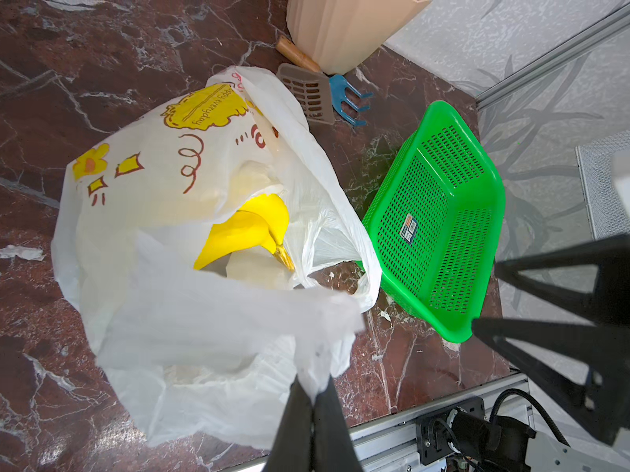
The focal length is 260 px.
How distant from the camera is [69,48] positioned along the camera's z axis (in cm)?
30.3

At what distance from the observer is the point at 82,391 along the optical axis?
0.870 ft

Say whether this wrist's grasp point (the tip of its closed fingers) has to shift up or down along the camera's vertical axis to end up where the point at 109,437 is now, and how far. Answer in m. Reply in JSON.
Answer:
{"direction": "down", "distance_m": 0.144}

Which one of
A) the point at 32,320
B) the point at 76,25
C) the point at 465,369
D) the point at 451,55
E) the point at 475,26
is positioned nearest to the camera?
the point at 32,320

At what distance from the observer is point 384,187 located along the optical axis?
0.45 m

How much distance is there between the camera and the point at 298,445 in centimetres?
6.4

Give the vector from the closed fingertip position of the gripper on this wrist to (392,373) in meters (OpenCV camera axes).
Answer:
(0.136, 0.177, 0.372)

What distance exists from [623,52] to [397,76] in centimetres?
48.2

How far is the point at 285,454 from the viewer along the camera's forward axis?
0.202 ft

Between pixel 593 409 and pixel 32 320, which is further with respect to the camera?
pixel 32 320

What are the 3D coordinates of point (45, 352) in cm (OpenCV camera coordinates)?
(-26.3, 10.6, 25.7)

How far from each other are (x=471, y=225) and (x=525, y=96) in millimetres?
445

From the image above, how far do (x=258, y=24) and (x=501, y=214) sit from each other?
0.57m

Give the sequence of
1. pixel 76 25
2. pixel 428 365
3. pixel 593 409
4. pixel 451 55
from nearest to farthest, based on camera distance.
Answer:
pixel 593 409, pixel 76 25, pixel 428 365, pixel 451 55

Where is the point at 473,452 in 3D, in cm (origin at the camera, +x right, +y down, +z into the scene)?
(27.0, 34.4, 45.2)

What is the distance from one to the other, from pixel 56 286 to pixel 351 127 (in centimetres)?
48.0

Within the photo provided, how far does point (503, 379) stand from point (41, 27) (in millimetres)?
984

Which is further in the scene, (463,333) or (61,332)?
(463,333)

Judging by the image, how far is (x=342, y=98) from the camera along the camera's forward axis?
499mm

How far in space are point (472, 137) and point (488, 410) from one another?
1.793ft

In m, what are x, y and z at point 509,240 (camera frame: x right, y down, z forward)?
(0.539, 0.011, 0.738)

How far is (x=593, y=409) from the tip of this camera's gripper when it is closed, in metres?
0.16

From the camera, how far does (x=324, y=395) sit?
0.260ft

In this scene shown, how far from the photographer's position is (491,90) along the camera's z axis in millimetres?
778

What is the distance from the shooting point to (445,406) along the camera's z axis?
51.5cm

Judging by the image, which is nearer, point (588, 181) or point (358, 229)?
point (358, 229)

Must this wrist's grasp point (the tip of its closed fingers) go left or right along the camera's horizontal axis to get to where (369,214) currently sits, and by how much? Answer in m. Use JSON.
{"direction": "right", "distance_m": 0.091}
